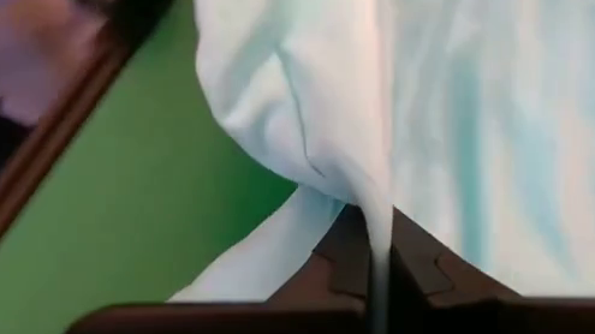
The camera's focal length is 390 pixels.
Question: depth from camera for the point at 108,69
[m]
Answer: 0.268 m

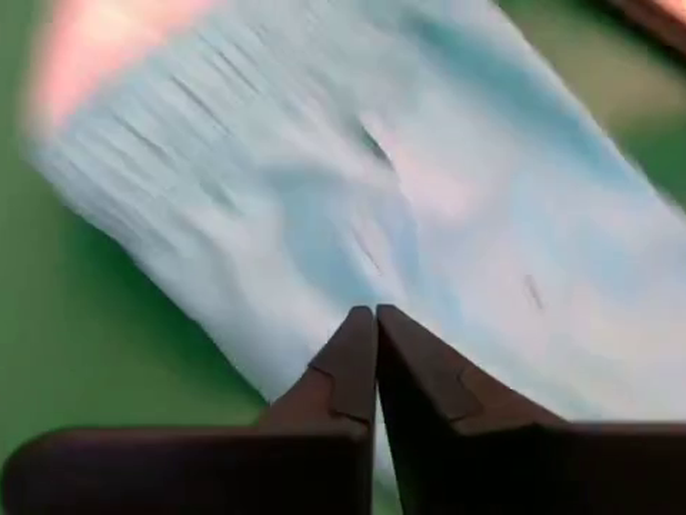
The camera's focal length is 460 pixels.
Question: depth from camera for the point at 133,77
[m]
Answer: 0.184 m

